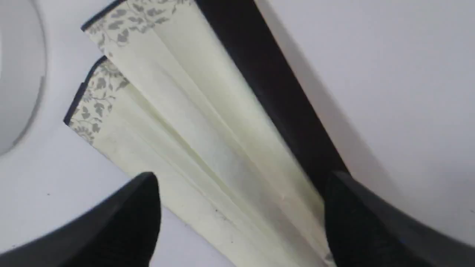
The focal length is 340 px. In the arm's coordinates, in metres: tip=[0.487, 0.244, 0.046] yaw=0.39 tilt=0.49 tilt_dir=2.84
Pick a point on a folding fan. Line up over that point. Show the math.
Folding fan: pixel (207, 129)
Spot straight below the gripper: (281, 169)
Gap right in the picture ≈ -0.043 m
Gap up in the picture ≈ 0.019 m
Picture right, in the arm's axes = (cos(yaw), sin(yaw)) = (cos(0.39), sin(0.39)) = (0.925, 0.380)
Picture up, in the arm's axes = (-sin(yaw), cos(yaw)) = (-0.380, 0.925)
Move = gap right · picture right + gap up · picture up = -0.043 · (0.925, 0.380) + 0.019 · (-0.380, 0.925) = (-0.047, 0.001) m
Goal = tip + move = (0.487, 0.244) + (-0.047, 0.001) = (0.440, 0.245) m
Length of the move = √((-0.047)² + 0.001²) = 0.047 m
Lined up already (within 0.02 m)? 0.047 ≥ 0.02, so no
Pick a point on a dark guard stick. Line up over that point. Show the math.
Dark guard stick: pixel (274, 96)
Spot straight below the gripper: (281, 169)
Gap right in the picture ≈ -0.004 m
Gap up in the picture ≈ 0.038 m
Picture right, in the arm's axes = (cos(yaw), sin(yaw)) = (cos(0.39), sin(0.39)) = (0.925, 0.380)
Picture up, in the arm's axes = (-sin(yaw), cos(yaw)) = (-0.380, 0.925)
Move = gap right · picture right + gap up · picture up = -0.004 · (0.925, 0.380) + 0.038 · (-0.380, 0.925) = (-0.018, 0.034) m
Goal = tip + move = (0.487, 0.244) + (-0.018, 0.034) = (0.469, 0.278) m
Length of the move = √((-0.018)² + 0.034²) = 0.038 m
Lined up already (within 0.02 m)? 0.038 ≥ 0.02, so no
